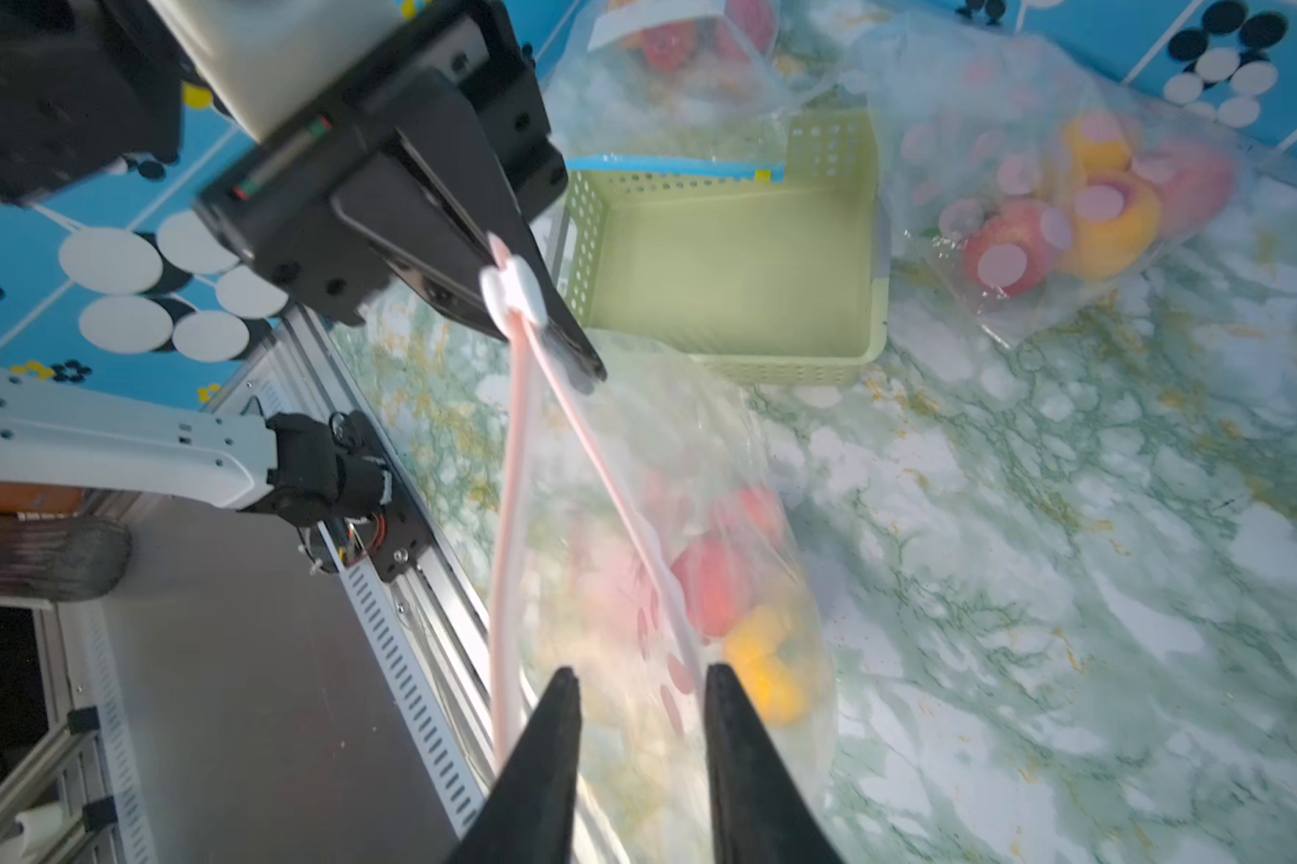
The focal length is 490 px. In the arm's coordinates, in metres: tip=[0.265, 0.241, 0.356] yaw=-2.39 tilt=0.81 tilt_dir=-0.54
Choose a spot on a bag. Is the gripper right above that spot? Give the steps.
Bag: pixel (1048, 176)
Going straight down, the gripper lands at: (741, 608)
Offset right in the image ≈ 0.229 m
Offset up in the image ≈ 0.272 m
Image right, in the arm's axes = (cos(yaw), sin(yaw)) = (cos(-2.39), sin(-2.39)) = (-0.731, -0.683)
Image up, in the arm's axes = (-sin(yaw), cos(yaw)) = (0.683, -0.731)
Move = offset right × image right + offset up × image up = 0.229 × (-0.731, -0.683) + 0.272 × (0.683, -0.731) = (0.018, -0.355) m
Goal = tip + move = (0.265, 0.241) + (0.018, -0.355) = (0.283, -0.114) m
Length of the move = √(0.018² + (-0.355)²) = 0.355 m
Lined up (within 0.02 m)? 0.355 ≥ 0.02, so no
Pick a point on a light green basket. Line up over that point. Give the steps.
Light green basket: pixel (734, 268)
Going straight down, the gripper lands at: (741, 608)
Offset right in the image ≈ 0.011 m
Offset up in the image ≈ 0.295 m
Image right, in the arm's axes = (cos(yaw), sin(yaw)) = (cos(-2.39), sin(-2.39)) = (-0.731, -0.683)
Image up, in the arm's axes = (-sin(yaw), cos(yaw)) = (0.683, -0.731)
Move = offset right × image right + offset up × image up = 0.011 × (-0.731, -0.683) + 0.295 × (0.683, -0.731) = (0.193, -0.223) m
Goal = tip + move = (0.265, 0.241) + (0.193, -0.223) = (0.458, 0.018) m
Length of the move = √(0.193² + (-0.223)²) = 0.295 m
Lined up to begin with (within 0.02 m)? 0.295 ≥ 0.02, so no
